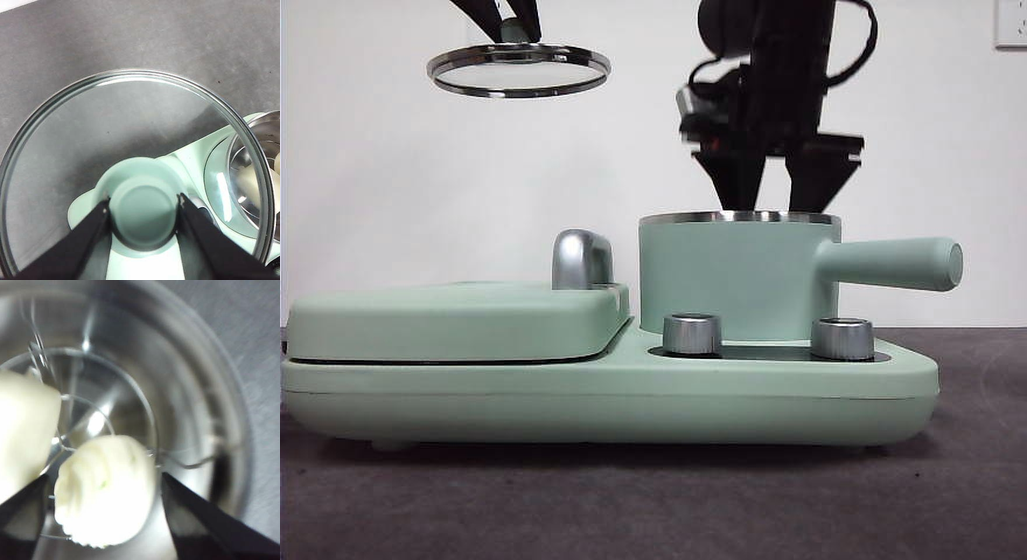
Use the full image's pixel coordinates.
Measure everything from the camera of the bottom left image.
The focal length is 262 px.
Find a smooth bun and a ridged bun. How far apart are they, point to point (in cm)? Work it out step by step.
Smooth bun: pixel (1, 437), depth ≈ 10.8 cm
Ridged bun: pixel (106, 490), depth ≈ 11.7 cm
Offset across the image ≈ 4.9 cm
Depth offset = 11.7 - 10.8 = 0.9 cm
Total distance = √(offset across the image² + depth offset²) = √(4.9² + 0.9²) = 5.0 cm
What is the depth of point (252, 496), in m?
0.254
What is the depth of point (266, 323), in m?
0.226
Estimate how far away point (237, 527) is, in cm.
7.7
